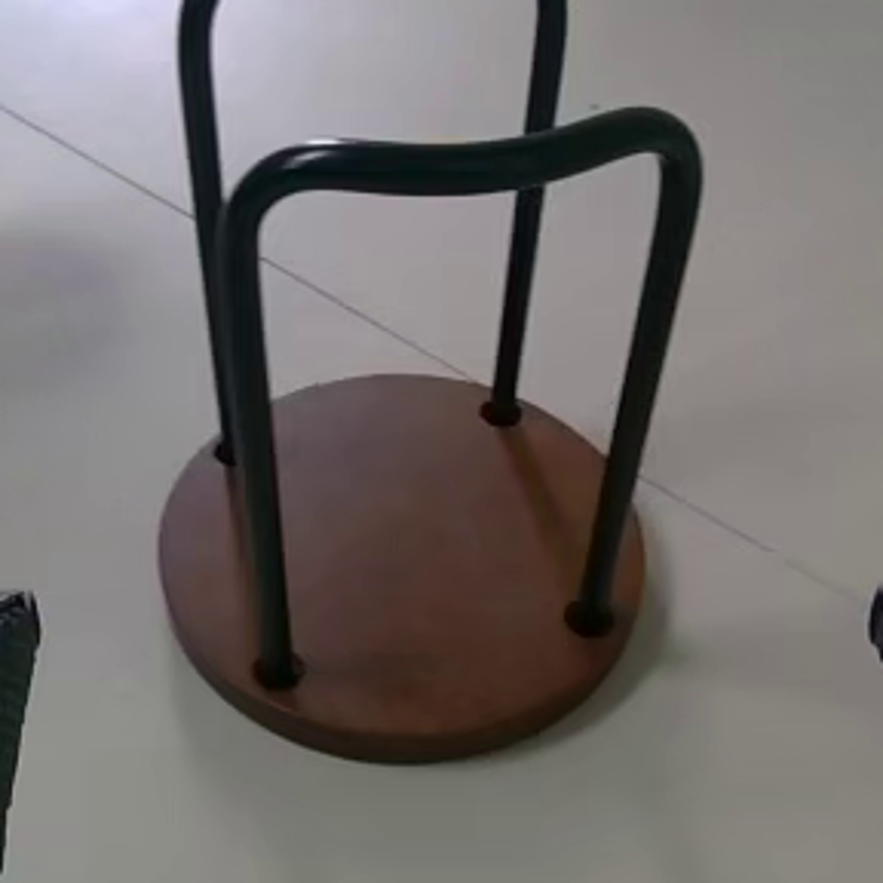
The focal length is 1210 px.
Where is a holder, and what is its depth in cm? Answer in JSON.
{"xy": [443, 501], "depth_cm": 27.5}
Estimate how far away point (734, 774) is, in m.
0.233
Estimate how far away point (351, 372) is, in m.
0.320
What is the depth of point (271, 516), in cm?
20.3
